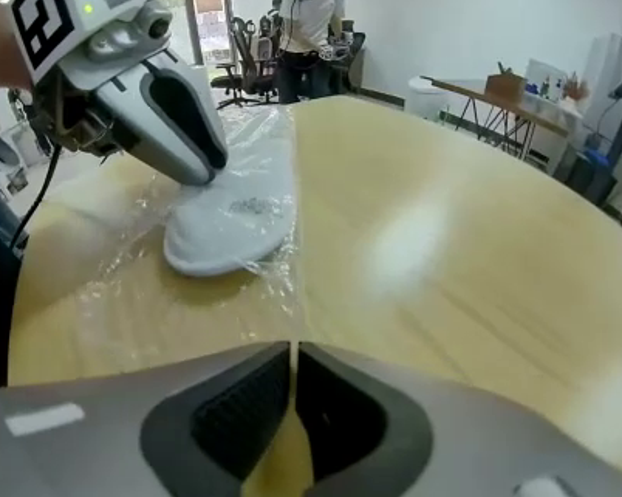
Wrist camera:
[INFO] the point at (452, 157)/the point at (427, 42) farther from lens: point at (427, 42)
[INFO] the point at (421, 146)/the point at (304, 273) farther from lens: point at (421, 146)
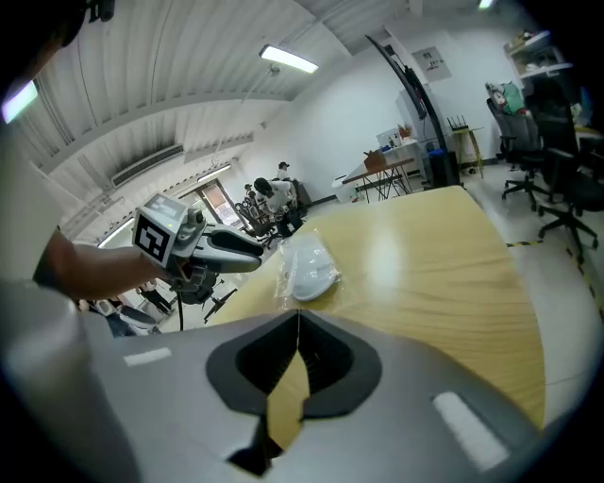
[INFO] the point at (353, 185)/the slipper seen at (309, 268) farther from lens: point at (353, 185)
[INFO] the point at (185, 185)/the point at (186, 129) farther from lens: point at (185, 185)
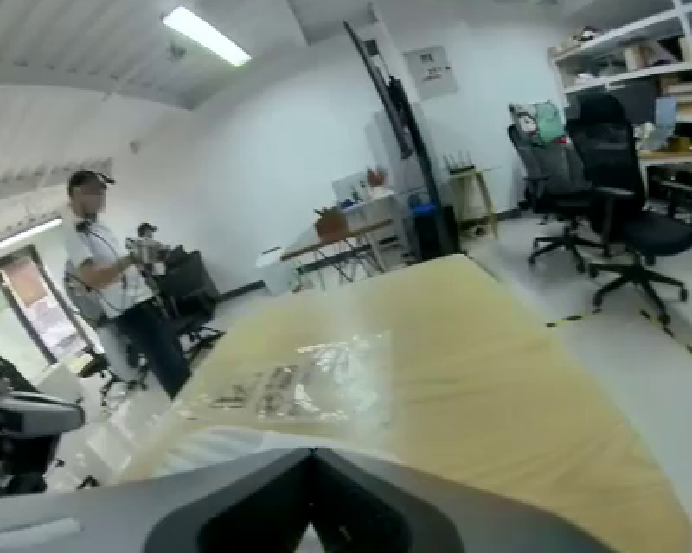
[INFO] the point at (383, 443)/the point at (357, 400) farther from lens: point at (357, 400)
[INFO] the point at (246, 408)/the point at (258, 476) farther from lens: point at (246, 408)
